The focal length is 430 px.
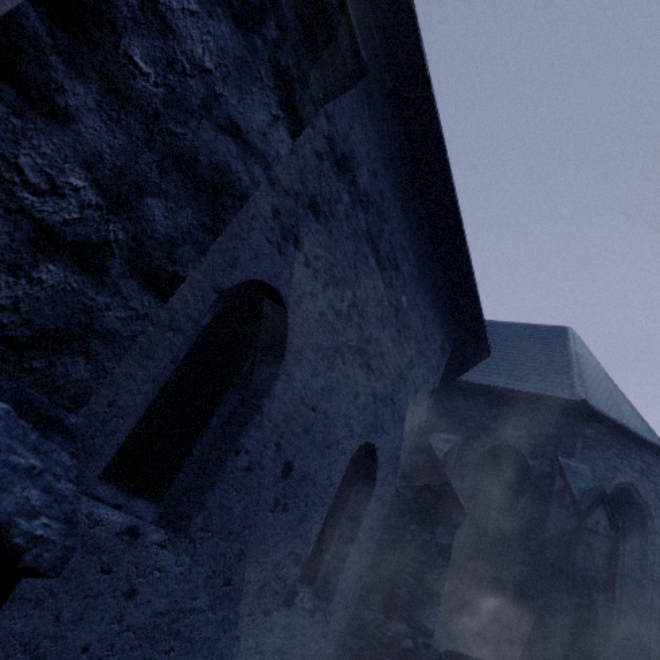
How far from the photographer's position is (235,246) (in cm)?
349

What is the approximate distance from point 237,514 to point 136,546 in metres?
0.94

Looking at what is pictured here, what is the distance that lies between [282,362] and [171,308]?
4.23 ft

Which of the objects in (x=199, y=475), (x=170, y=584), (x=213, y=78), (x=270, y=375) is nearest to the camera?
(x=213, y=78)

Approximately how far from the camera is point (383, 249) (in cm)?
555

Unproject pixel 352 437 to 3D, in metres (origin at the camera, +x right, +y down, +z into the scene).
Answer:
(0.30, 1.37, 5.29)

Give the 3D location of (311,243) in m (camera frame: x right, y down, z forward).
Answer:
(-0.17, -0.81, 4.28)

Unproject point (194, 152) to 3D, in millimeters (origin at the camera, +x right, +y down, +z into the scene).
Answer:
(-374, -488, 1274)

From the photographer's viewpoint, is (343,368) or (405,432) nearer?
(343,368)

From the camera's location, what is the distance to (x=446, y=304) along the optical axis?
7.76 m

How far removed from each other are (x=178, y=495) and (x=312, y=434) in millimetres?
1544

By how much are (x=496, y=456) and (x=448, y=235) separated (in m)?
5.24

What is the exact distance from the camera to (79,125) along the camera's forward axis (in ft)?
3.38

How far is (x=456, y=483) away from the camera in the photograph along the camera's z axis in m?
8.81

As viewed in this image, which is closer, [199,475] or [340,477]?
[199,475]

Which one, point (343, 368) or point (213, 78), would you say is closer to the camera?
point (213, 78)

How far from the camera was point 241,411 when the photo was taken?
3.86 m

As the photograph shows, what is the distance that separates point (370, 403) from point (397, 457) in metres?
1.45

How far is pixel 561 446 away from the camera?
27.9 ft

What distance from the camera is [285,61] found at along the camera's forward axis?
1.53 meters

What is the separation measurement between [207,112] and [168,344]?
2.03 m

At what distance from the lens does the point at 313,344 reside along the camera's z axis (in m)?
4.45

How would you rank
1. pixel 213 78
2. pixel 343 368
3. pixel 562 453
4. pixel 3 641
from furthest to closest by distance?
1. pixel 562 453
2. pixel 343 368
3. pixel 3 641
4. pixel 213 78
